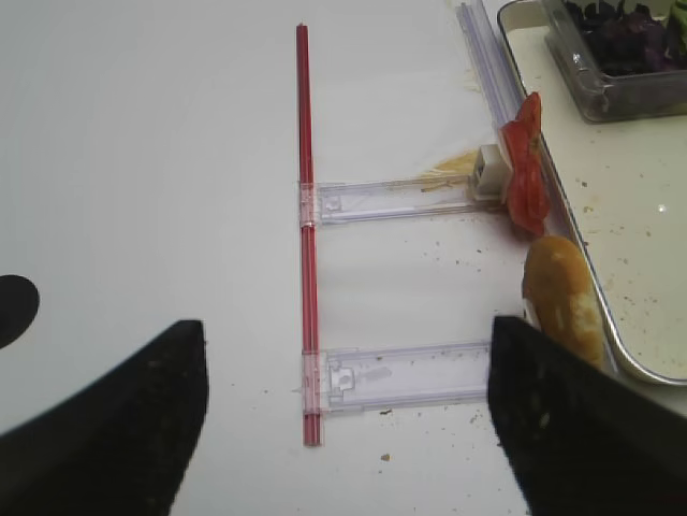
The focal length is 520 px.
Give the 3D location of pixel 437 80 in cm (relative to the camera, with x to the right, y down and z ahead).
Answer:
(8.4, -13.8, 47.7)

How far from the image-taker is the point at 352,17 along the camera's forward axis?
53.3 cm

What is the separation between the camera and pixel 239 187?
16.59 inches

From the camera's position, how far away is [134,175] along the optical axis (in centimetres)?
43.4

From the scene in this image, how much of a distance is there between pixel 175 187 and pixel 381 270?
182mm

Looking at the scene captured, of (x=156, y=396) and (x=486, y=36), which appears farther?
(x=486, y=36)

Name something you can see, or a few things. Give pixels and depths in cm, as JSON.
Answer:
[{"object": "tomato slices", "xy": [527, 161], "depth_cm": 34.9}, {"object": "tray", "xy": [643, 371], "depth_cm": 30.0}, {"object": "red strip", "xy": [303, 216], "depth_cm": 40.2}, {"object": "bare worktop", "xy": [161, 161], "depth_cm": 44.1}]

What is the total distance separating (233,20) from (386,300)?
0.350 m

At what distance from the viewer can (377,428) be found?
31.5 centimetres

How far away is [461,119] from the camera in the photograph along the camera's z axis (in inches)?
17.64

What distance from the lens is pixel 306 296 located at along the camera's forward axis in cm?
36.5

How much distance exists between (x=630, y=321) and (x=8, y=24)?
647mm

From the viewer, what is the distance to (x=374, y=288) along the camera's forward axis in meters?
0.366

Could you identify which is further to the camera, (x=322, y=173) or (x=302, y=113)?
(x=302, y=113)

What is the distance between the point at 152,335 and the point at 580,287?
0.266m

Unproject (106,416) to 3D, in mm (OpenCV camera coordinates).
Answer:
(-35, 27, 77)

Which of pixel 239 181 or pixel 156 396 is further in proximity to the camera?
pixel 239 181

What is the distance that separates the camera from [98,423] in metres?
0.075
